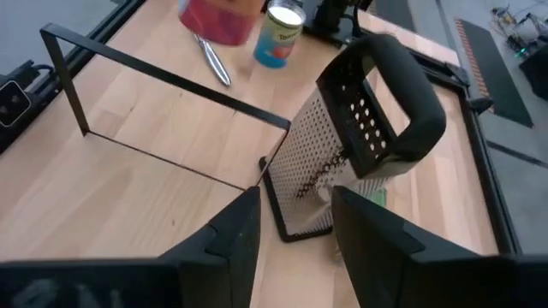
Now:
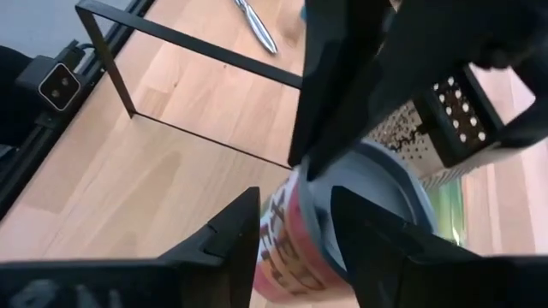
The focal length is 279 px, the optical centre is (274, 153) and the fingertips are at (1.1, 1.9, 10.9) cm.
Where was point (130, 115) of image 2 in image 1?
[83, 134]
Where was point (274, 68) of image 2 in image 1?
[228, 97]
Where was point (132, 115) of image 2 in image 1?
[85, 133]
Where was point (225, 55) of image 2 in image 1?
[183, 83]
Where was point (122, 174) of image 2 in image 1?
[69, 188]
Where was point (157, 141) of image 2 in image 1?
[109, 158]
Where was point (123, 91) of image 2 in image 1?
[79, 109]
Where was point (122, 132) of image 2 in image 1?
[74, 148]
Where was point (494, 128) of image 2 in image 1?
[390, 140]
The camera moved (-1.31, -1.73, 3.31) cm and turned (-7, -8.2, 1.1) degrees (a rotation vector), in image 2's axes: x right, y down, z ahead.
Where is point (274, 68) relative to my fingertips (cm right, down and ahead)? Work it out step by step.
Same point in image 1: (228, 97)
Lens distortion: small
Without the rotation = (228, 97) rotated by (7, 8.2, -1.1) degrees = (266, 62)
Shift in x = 266 - 274 = -8 px, too small to triangulate
Estimated depth: about 18.4 cm
Right of the camera = (x - centre x) * depth / focal length = (274 - 274) * 18.4 / 279 = 0.0 cm
Down from the camera = (y - centre y) * depth / focal length = (68 - 153) * 18.4 / 279 = -5.6 cm
From the fingertips = (right, down, depth) - fingertips = (0.0, -5.6, 18.4) - (1.1, 1.9, 10.9) = (-1.1, -7.5, 7.5) cm
Is that point where the fingertips would close? no
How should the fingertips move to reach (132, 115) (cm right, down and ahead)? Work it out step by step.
Same point in image 1: (85, 133)
Lens distortion: small
Without the rotation = (85, 133) rotated by (7, 8.2, -1.1) degrees = (136, 104)
Shift in y = 104 - 115 = -11 px
Pixels from centre = 104 - 153 = -49 px
Depth = (focal length * move down - pixels from centre * move ahead) / shift = (279 * (-1.73) - (-49) * 3.31) / (-11) = (-482.67 - (-162.19)) / (-11) = -320.48 / (-11) = 29.1 cm
Right of the camera: about -14.9 cm
Down from the camera: about -4.1 cm
From the fingertips = (right, down, depth) - fingertips = (-14.9, -4.1, 29.1) - (1.1, 1.9, 10.9) = (-16.0, -6.0, 18.2) cm
Is that point where the fingertips would close? no
